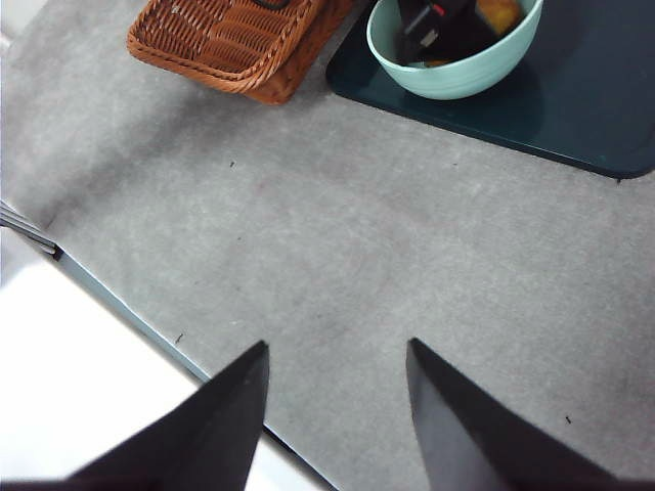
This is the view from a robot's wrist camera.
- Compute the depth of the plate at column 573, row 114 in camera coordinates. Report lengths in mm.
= 315
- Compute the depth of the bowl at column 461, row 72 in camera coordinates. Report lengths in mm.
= 285
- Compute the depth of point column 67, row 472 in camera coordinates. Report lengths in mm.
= 351
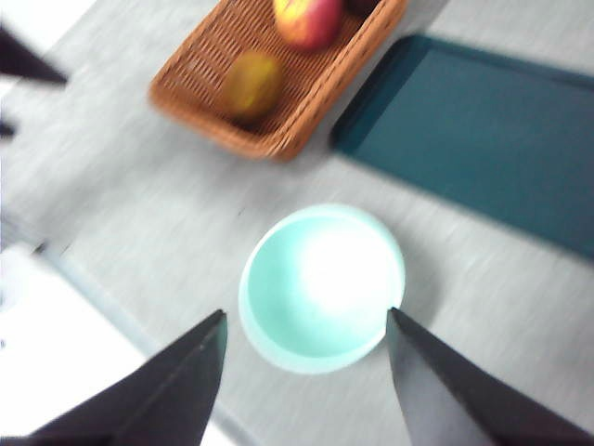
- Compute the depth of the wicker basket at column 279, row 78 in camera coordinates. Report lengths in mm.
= 433
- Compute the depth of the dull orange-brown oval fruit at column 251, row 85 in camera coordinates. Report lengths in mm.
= 416
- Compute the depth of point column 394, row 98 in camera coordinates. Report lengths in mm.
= 415
